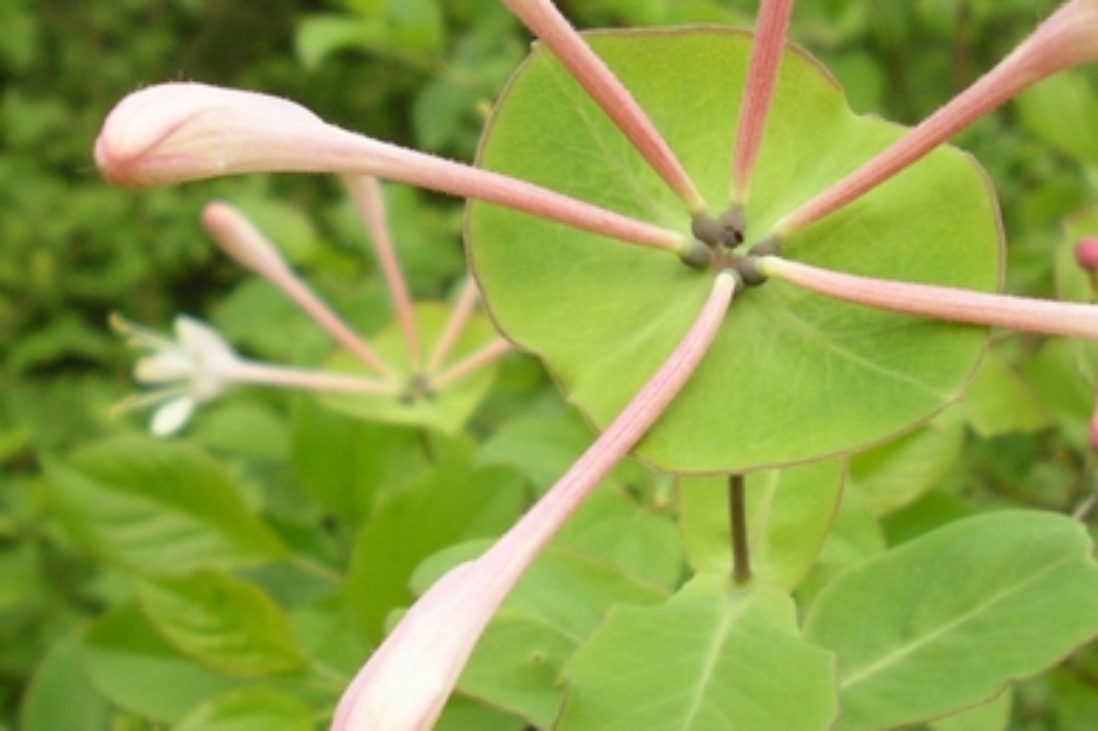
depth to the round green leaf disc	15.1 centimetres
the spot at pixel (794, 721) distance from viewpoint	14.5 centimetres
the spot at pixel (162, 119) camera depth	13.6 centimetres
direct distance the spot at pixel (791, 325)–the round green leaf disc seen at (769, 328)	0.2 centimetres
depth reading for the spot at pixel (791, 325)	15.1 centimetres
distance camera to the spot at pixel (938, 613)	16.6 centimetres
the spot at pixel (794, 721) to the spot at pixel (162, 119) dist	6.5 centimetres
